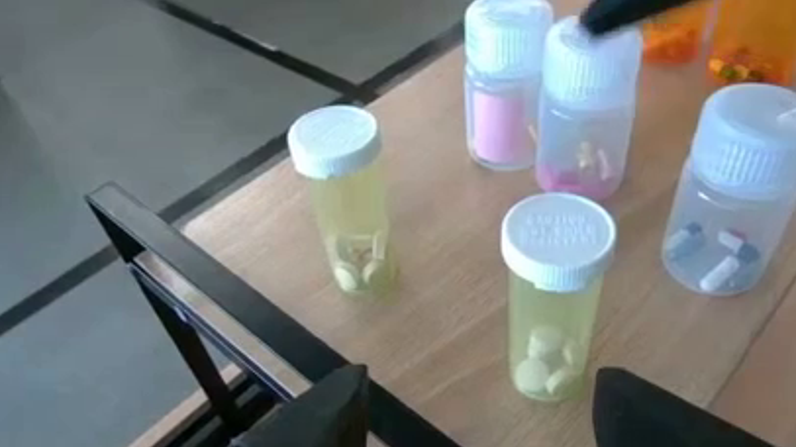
need width of the white cap at x=559, y=232
It measures about 1.0 in.
need width of the yellow-green bottle at x=334, y=136
It measures about 0.9 in.
What size is the yellow-green bottle at x=334, y=136 along its longest edge?
About 2.5 in, I think.
